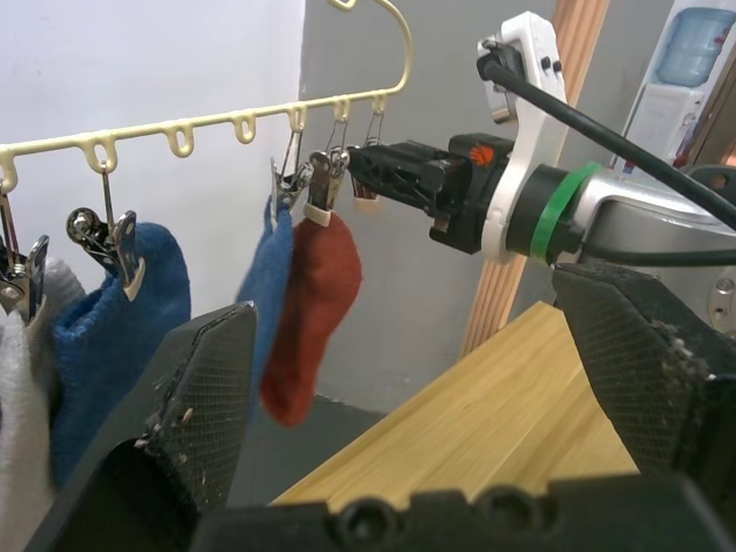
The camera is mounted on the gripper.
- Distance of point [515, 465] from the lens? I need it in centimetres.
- 37.0 centimetres
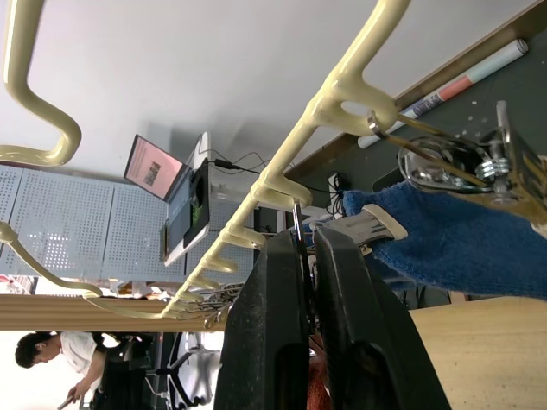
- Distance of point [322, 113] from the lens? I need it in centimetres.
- 8.1 centimetres
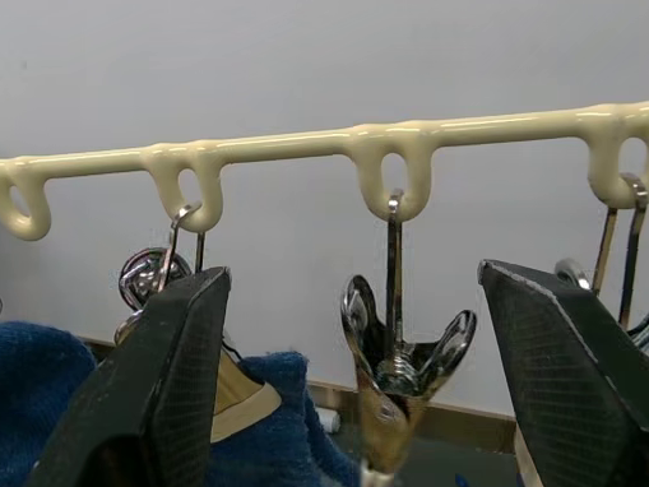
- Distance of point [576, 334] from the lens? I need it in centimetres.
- 7.3 centimetres
